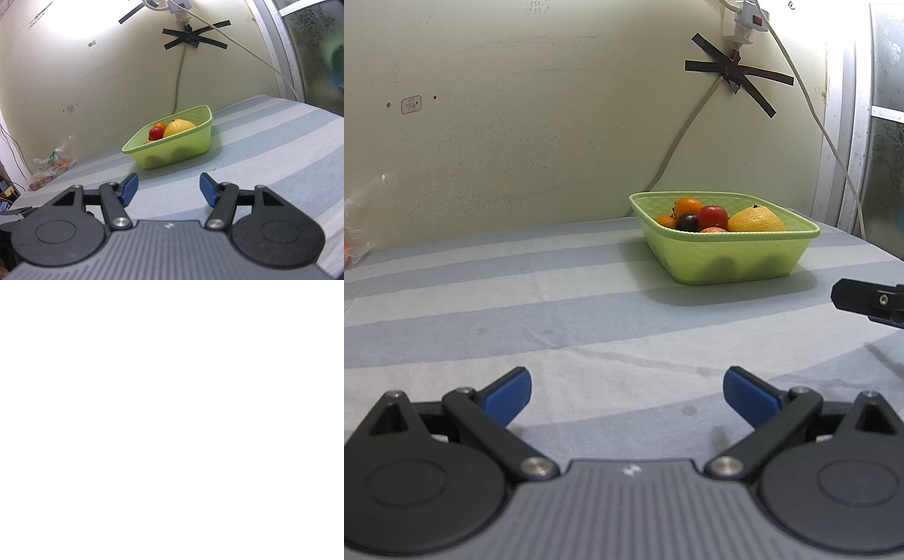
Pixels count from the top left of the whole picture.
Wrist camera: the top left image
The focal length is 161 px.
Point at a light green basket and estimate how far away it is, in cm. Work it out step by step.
Pixel: (178, 148)
Edge pixels: (127, 155), (211, 126)
Span in the image = sqrt((211 - 127)^2 + (155 - 126)^2) = 89 px
Physical span ≈ 14.9 cm
Distance = focal length * physical span / span in the image = 161 * 14.9 / 89 = 27.0 cm
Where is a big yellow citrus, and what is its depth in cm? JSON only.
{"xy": [179, 127], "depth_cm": 26.1}
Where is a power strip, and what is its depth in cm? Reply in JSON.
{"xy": [181, 3], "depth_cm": 33.2}
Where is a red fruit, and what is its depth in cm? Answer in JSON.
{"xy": [156, 133], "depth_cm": 30.2}
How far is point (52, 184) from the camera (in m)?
0.462
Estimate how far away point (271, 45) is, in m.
0.381
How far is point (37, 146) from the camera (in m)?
0.608
